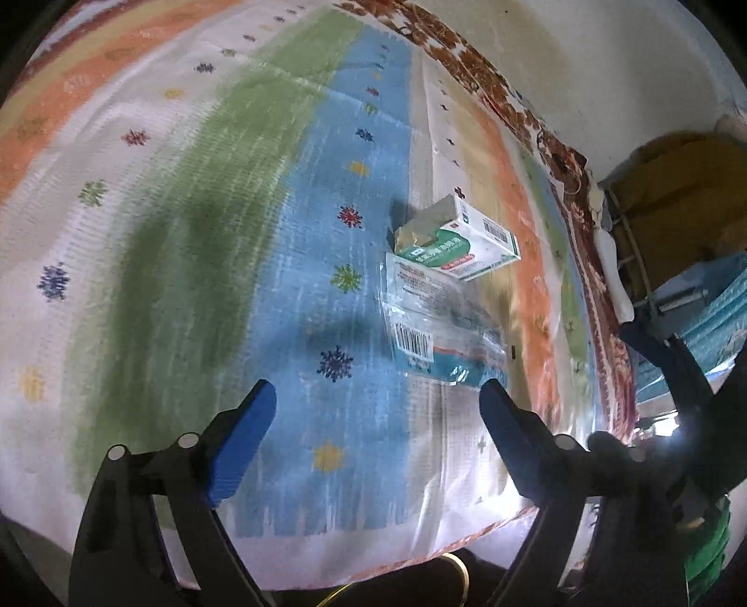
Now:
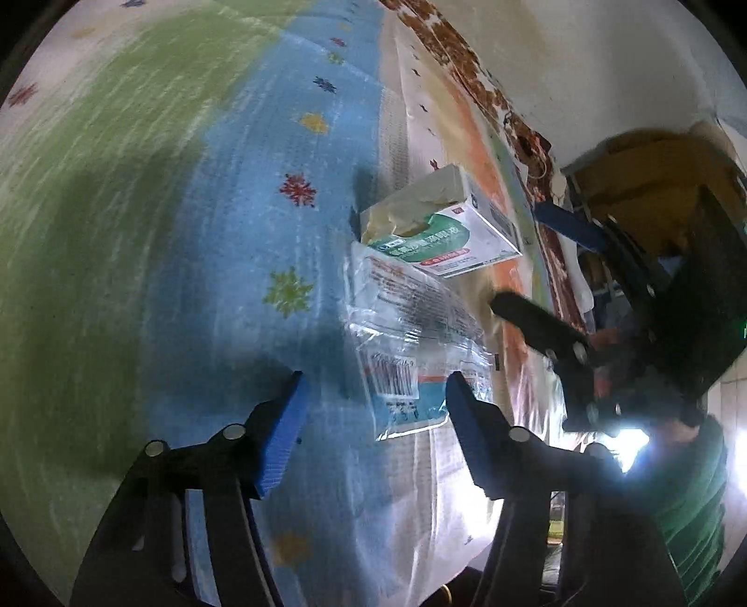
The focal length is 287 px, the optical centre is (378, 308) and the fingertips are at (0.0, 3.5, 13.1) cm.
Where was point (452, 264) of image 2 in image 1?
[466, 268]
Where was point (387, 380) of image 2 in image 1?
[407, 341]
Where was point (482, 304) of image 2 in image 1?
[502, 304]
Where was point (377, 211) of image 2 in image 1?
[404, 229]
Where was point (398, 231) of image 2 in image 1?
[419, 243]
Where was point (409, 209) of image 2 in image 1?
[424, 227]
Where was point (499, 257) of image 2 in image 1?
[502, 261]
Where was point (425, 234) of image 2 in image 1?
[437, 244]
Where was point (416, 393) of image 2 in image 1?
[431, 357]
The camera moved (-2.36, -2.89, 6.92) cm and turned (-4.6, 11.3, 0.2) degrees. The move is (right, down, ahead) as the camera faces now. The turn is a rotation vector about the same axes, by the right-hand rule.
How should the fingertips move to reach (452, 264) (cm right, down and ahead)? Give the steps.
Same point in image 1: (466, 268)
Lens distortion: small
Corrected for the turn = (466, 268) rotated by (4.6, -11.3, -0.2) degrees = (407, 246)
Shift in x = 407 - 452 = -45 px
Pixels from centre = 407 - 378 = 29 px
Depth = (focal length * move right - pixels from centre * move ahead) / shift = (287 * (-2.36) - 29 * 6.92) / (-45) = (-677.32 - 200.68) / (-45) = -878 / (-45) = 19.5 cm
Right of the camera ≈ 5.2 cm
Down from the camera ≈ -3.1 cm
From the fingertips = (right, down, depth) - fingertips = (5.2, -3.1, 19.5) - (0.0, 3.5, 13.1) = (5.2, -6.6, 6.4) cm
Between the fingers? no
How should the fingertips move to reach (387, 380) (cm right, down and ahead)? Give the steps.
Same point in image 1: (407, 341)
Lens distortion: small
Corrected for the turn = (407, 341) rotated by (4.6, -11.3, -0.2) degrees = (350, 318)
Shift in y = 318 - 380 = -62 px
Pixels from centre = 318 - 308 = 10 px
Depth = (focal length * move down - pixels from centre * move ahead) / shift = (287 * (-2.89) - 10 * 6.92) / (-62) = (-829.43 - 69.2) / (-62) = -898.63 / (-62) = 14.5 cm
Right of the camera = (x - centre x) * depth / focal length = (387 - 378) * 14.5 / 287 = 0.5 cm
Down from the camera = (y - centre y) * depth / focal length = (380 - 308) * 14.5 / 287 = 3.6 cm
From the fingertips = (right, down, depth) - fingertips = (0.5, 3.6, 14.5) - (0.0, 3.5, 13.1) = (0.5, 0.1, 1.4) cm
Between the fingers? maybe
